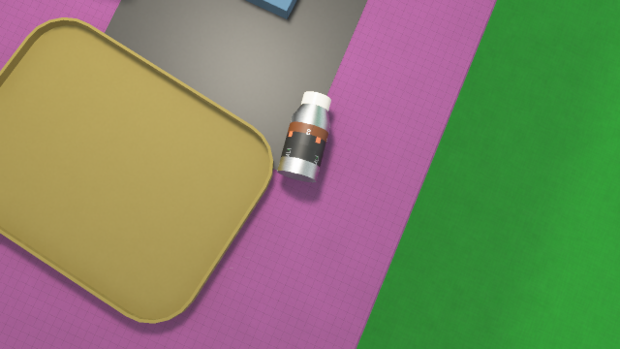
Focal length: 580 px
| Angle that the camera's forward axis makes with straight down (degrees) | 10° |
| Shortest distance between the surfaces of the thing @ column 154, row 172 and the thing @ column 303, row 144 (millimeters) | 6 mm |
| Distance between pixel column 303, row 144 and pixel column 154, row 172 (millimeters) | 165 mm |
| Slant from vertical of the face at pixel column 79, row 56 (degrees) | 90° |
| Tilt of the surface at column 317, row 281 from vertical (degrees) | 90° |
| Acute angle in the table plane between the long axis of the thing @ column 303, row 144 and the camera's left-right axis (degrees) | 76° |
